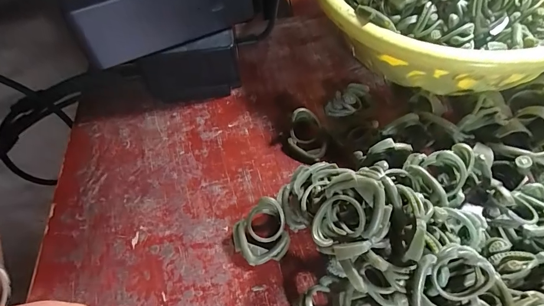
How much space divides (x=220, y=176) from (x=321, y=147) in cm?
7.7

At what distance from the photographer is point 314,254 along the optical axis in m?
0.210

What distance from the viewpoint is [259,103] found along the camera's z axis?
0.291 meters

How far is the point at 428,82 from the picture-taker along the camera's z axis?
0.828 ft

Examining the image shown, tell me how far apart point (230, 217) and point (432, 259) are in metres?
0.124

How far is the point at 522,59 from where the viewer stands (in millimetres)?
200

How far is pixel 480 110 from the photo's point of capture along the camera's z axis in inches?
9.03

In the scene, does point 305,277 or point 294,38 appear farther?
point 294,38

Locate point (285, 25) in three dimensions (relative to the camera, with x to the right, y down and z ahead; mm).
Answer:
(15, -134, 361)

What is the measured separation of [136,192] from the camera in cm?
24.5

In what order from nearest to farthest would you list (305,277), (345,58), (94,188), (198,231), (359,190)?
(359,190) < (305,277) < (198,231) < (94,188) < (345,58)

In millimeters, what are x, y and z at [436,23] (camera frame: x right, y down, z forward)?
(117, -92, 243)

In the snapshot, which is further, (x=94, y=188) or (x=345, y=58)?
(x=345, y=58)

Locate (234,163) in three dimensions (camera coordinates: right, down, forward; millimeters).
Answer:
(-28, 8, 255)

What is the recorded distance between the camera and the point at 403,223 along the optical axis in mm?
178

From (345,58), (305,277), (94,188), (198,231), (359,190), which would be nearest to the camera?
(359,190)

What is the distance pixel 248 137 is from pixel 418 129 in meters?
0.124

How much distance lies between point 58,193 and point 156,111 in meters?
0.096

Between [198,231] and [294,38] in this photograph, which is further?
[294,38]

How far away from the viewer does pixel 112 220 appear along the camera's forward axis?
23.1 centimetres

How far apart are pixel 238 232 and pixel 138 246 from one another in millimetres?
66

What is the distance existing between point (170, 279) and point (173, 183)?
2.71 inches

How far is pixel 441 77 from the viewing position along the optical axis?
240mm
